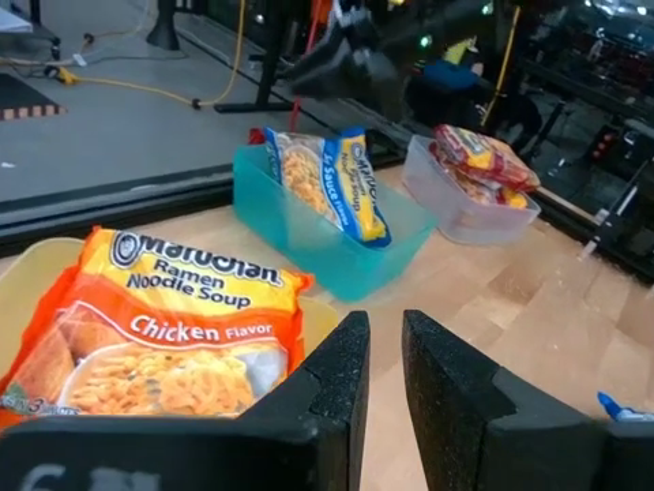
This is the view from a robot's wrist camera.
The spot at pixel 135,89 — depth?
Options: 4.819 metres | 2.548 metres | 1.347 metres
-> 2.548 metres
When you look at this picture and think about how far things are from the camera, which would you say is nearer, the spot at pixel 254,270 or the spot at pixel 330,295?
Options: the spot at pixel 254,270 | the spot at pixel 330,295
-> the spot at pixel 254,270
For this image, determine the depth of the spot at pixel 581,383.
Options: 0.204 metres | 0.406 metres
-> 0.406 metres
